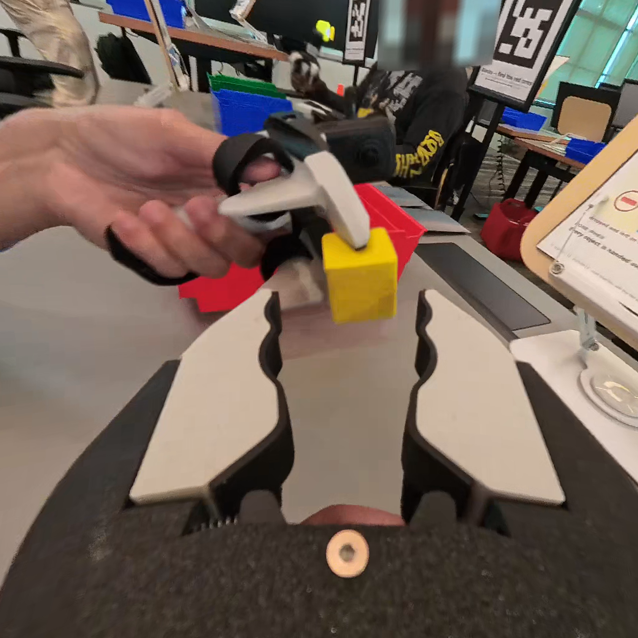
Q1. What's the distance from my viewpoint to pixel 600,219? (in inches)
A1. roughly 12.5 in

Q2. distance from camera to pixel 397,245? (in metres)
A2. roughly 0.423 m

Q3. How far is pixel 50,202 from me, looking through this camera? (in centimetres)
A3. roughly 20.6 cm

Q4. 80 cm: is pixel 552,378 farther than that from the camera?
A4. no

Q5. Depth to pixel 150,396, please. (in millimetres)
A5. roughly 84 mm

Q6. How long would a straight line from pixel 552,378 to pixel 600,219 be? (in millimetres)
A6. roughly 186 mm

